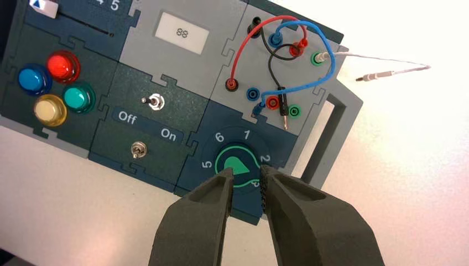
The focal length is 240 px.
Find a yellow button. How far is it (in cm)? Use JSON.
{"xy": [49, 106], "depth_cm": 23.9}
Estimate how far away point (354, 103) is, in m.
0.24
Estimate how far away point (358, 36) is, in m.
0.28
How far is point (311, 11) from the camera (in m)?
0.27
